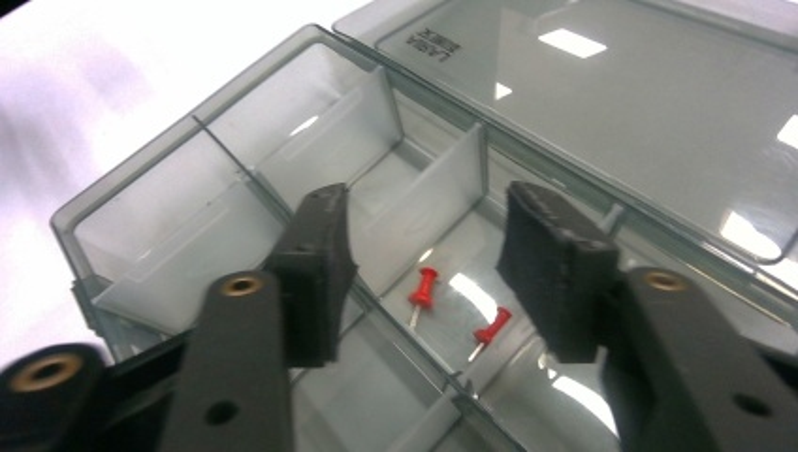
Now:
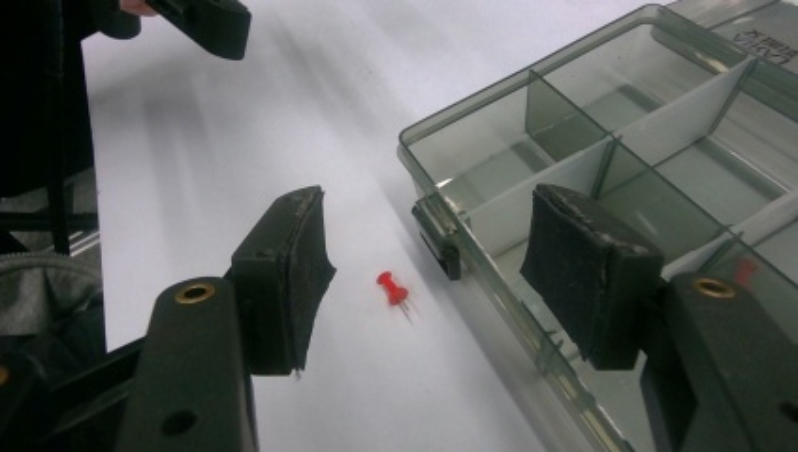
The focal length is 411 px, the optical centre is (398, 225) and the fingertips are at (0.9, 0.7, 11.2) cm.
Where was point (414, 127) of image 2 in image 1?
[71, 204]
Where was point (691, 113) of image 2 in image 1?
[363, 124]
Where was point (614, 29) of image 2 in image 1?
[282, 54]
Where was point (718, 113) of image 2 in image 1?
[393, 115]
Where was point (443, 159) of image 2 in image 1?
[143, 221]
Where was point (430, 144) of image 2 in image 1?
[109, 214]
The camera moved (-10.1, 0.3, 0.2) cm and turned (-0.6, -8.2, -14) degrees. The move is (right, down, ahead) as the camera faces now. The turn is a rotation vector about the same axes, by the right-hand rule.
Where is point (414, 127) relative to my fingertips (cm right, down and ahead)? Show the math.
Same point in image 1: (71, 204)
Lens distortion: small
Corrected for the turn = (71, 204) rotated by (0.6, 8.2, 14) degrees = (170, 137)
Shift in x = 170 - 414 = -244 px
Pixels from centre = 170 - 398 = -228 px
Depth = (focal length × move right - pixels from centre × move ahead) / shift = (411 × (-10.1) - (-228) × 0.2) / (-244) = (-4151.1 - (-45.6)) / (-244) = -4105.5 / (-244) = 16.8 cm
Right of the camera = (x - centre x) × depth / focal length = (414 - 398) × 16.8 / 411 = 0.7 cm
Down from the camera = (y - centre y) × depth / focal length = (127 - 225) × 16.8 / 411 = -4.0 cm
From the fingertips = (right, down, depth) - fingertips = (0.7, -4.0, 16.8) - (0.9, 0.7, 11.2) = (-0.2, -4.7, 5.6) cm
If I closed now, would that point be between the fingertips? no
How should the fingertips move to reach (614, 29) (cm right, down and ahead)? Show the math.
Same point in image 1: (282, 54)
Lens distortion: small
Corrected for the turn = (282, 54) rotated by (0.6, 8.2, 14) degrees = (386, 37)
Shift in x = 386 - 614 = -228 px
Pixels from centre = 386 - 398 = -12 px
Depth = (focal length × move right - pixels from centre × move ahead) / shift = (411 × (-10.1) - (-12) × 0.2) / (-228) = (-4151.1 - (-2.4)) / (-228) = -4148.7 / (-228) = 18.2 cm
Right of the camera ≈ 9.7 cm
Down from the camera ≈ -8.8 cm
From the fingertips = (right, down, depth) - fingertips = (9.7, -8.8, 18.2) - (0.9, 0.7, 11.2) = (8.8, -9.5, 7.0) cm
If I closed now, would that point be between the fingertips? no
